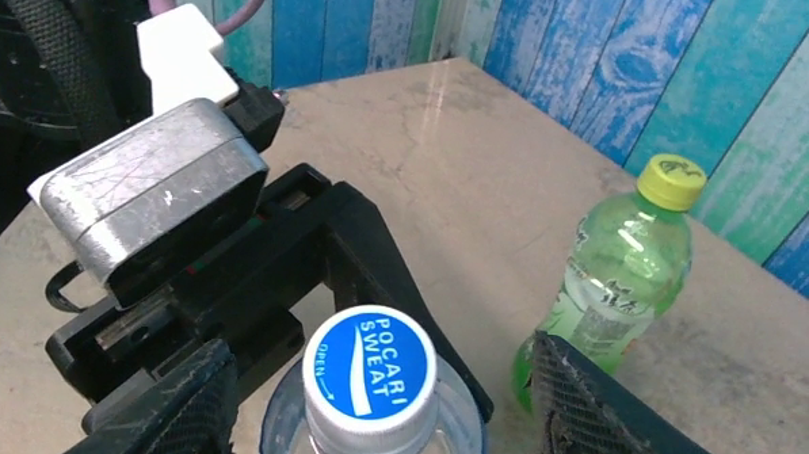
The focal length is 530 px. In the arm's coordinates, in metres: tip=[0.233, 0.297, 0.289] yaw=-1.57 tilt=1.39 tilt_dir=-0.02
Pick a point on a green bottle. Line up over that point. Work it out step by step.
Green bottle: pixel (629, 262)
Where the gripper would land: (373, 412)
Error right in the picture ≈ 0.150 m
Error up in the picture ≈ 0.150 m
Picture right, in the arm's axes = (cos(yaw), sin(yaw)) = (cos(-1.57), sin(-1.57)) = (0.001, -1.000)
Picture up, in the arm's axes = (-sin(yaw), cos(yaw)) = (1.000, 0.001)
Move = error right × picture right + error up × picture up = 0.150 × (0.001, -1.000) + 0.150 × (1.000, 0.001) = (0.150, -0.150) m
Goal = tip + move = (0.233, 0.297) + (0.150, -0.150) = (0.383, 0.147) m
Distance to move = √(0.150² + (-0.150)²) = 0.212 m
Lined up before the move (within 0.02 m)? 0.212 ≥ 0.02, so no
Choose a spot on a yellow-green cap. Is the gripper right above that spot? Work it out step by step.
Yellow-green cap: pixel (671, 180)
Where the gripper would land: (373, 412)
Error right in the picture ≈ 0.157 m
Error up in the picture ≈ 0.162 m
Picture right, in the arm's axes = (cos(yaw), sin(yaw)) = (cos(-1.57), sin(-1.57)) = (0.001, -1.000)
Picture up, in the arm's axes = (-sin(yaw), cos(yaw)) = (1.000, 0.001)
Move = error right × picture right + error up × picture up = 0.157 × (0.001, -1.000) + 0.162 × (1.000, 0.001) = (0.162, -0.157) m
Goal = tip + move = (0.233, 0.297) + (0.162, -0.157) = (0.395, 0.140) m
Distance to move = √(0.162² + (-0.157)²) = 0.226 m
Lined up (within 0.02 m)? 0.226 ≥ 0.02, so no
